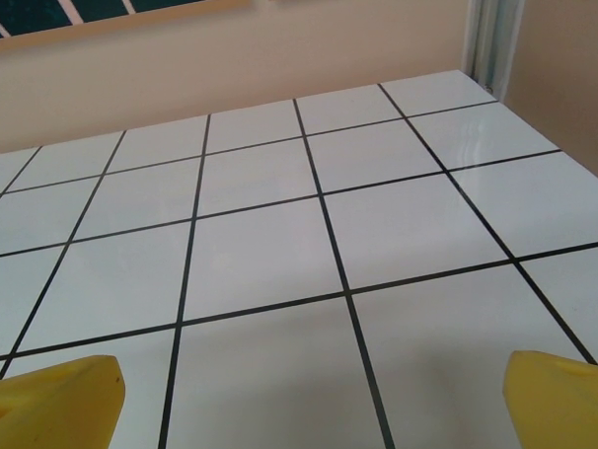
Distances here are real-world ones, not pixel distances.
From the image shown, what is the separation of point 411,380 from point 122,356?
0.507ft

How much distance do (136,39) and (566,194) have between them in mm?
424

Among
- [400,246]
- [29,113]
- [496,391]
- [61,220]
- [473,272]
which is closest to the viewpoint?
[496,391]

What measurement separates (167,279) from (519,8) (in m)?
0.438

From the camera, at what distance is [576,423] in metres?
0.068

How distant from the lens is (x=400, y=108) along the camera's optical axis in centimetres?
40.0

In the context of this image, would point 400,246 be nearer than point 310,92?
Yes

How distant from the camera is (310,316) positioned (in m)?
0.218

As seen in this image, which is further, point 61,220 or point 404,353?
point 61,220

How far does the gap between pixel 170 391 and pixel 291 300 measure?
0.080m

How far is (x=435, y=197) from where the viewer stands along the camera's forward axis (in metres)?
0.281

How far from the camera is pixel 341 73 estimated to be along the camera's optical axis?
465 millimetres

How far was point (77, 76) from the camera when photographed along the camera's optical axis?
428mm

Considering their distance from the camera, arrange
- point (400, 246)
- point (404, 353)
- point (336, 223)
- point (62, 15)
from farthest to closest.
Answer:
point (62, 15) > point (336, 223) > point (400, 246) > point (404, 353)

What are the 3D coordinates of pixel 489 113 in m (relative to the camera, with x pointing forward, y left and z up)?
(0.364, -0.180, 0.104)

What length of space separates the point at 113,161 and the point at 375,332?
0.325 meters

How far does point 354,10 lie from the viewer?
425 mm

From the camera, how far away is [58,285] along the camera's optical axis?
0.267 metres

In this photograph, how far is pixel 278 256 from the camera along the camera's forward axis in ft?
0.849

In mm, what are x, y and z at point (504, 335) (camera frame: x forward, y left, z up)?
(191, -103, -55)

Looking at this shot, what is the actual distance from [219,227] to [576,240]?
23.5cm

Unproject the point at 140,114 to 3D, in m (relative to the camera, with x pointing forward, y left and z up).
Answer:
(0.464, 0.187, 0.129)

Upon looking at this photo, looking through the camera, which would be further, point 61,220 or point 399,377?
point 61,220
